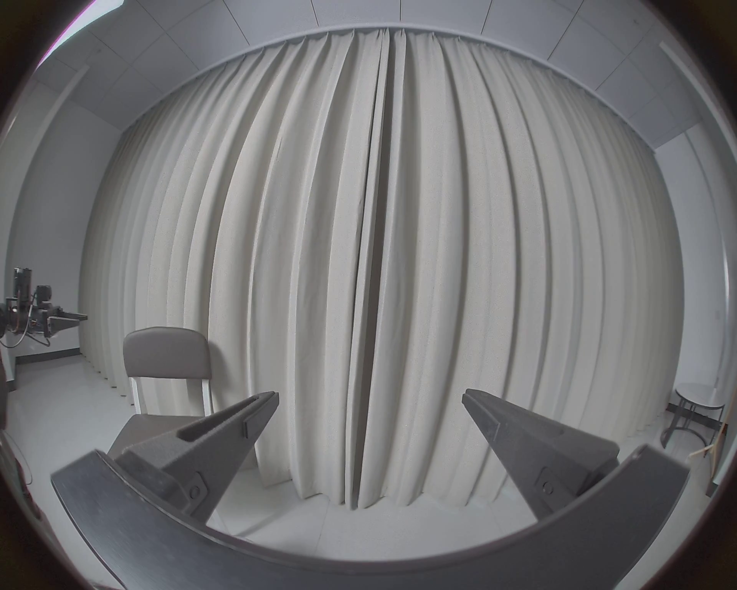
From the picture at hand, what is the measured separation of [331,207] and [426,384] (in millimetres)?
743

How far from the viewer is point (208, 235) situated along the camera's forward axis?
738 mm

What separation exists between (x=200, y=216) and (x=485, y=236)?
4.067ft

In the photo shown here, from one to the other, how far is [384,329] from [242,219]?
72.7 cm

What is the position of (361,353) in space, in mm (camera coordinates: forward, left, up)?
(644, 21, -192)

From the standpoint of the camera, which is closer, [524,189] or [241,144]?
[524,189]

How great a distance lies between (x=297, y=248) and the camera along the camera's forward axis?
68.8 cm

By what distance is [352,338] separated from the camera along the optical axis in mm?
654

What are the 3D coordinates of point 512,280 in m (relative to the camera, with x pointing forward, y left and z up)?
(0.598, -0.507, 0.055)

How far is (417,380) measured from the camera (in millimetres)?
674

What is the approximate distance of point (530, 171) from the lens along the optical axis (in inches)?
23.69

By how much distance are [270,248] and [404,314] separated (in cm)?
56.3

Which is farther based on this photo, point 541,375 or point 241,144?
point 241,144

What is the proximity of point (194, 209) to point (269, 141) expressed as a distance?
0.508 m

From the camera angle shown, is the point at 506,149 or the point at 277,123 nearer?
the point at 506,149

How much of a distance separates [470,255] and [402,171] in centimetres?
40.0

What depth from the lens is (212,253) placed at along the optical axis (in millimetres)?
758

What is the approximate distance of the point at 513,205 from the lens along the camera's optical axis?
0.605 meters

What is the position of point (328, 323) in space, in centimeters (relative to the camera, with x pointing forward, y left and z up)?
(70.0, 13.8, -9.9)

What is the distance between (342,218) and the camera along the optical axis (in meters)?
0.690

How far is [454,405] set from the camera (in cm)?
67.0
